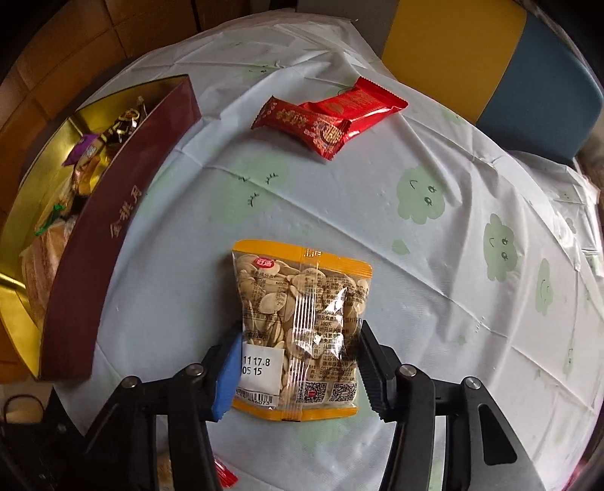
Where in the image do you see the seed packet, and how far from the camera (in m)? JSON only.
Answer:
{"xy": [302, 329], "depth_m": 0.103}

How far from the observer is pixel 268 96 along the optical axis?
7.37 inches

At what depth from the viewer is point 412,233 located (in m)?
0.15

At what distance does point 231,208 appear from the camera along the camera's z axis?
0.15 m

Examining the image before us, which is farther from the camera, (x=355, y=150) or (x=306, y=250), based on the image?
(x=355, y=150)

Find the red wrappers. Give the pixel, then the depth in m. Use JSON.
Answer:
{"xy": [332, 113], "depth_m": 0.154}

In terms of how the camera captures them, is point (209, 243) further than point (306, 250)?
Yes

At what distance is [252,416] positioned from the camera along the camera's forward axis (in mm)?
109

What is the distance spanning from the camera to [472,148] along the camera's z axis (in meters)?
0.18

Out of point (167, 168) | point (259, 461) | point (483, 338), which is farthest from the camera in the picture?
point (167, 168)

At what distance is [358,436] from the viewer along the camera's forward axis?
0.351ft

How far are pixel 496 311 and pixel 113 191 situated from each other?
293 millimetres

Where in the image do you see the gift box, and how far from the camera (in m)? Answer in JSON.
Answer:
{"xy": [110, 227], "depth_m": 0.120}

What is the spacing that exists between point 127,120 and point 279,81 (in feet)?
0.52

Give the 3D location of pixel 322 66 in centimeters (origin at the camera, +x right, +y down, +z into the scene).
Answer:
(2.7, -24.3, 20.8)

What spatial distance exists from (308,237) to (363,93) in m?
0.16

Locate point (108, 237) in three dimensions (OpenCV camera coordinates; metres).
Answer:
(-0.134, -0.019, 0.122)

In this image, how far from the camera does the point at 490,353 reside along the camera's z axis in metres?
0.12

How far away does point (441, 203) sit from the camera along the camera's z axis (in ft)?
0.51

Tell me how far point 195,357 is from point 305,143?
16.8cm

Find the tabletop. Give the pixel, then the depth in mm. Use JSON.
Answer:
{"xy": [434, 302], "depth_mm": 133}
